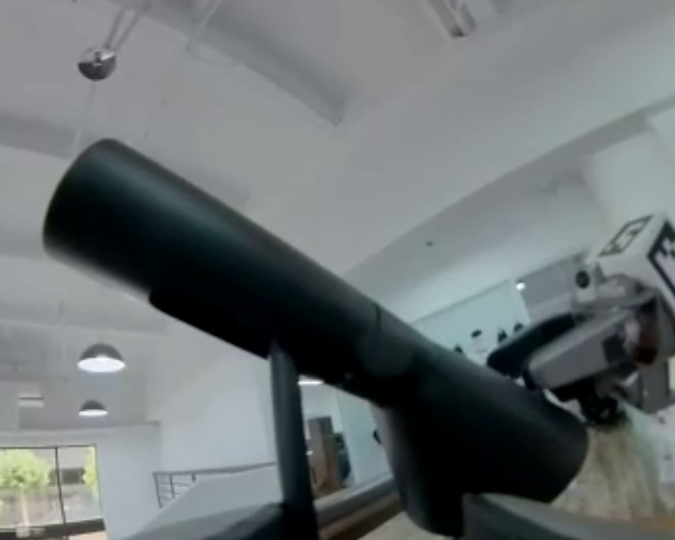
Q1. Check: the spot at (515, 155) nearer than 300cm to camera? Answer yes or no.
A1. Yes.

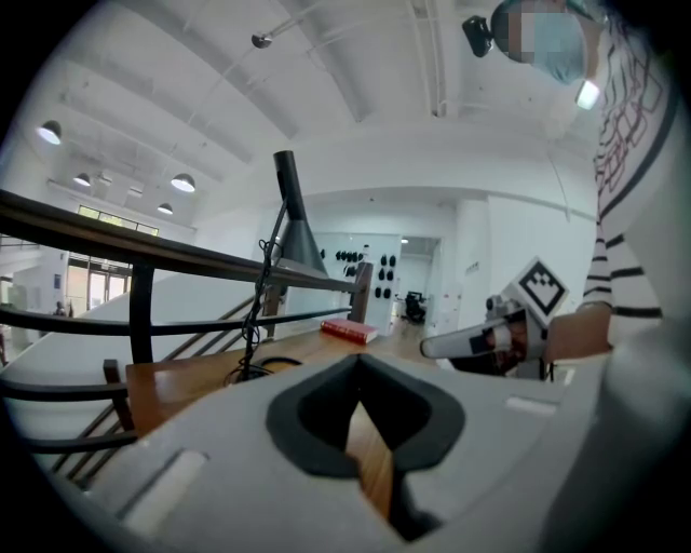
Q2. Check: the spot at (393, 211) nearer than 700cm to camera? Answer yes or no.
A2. Yes.

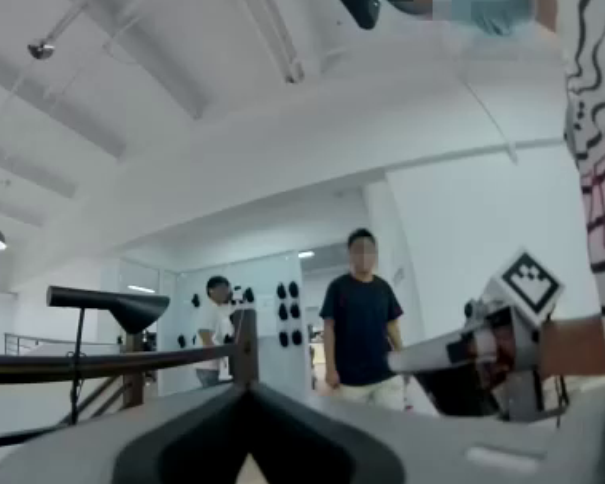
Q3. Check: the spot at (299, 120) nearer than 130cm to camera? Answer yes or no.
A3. No.

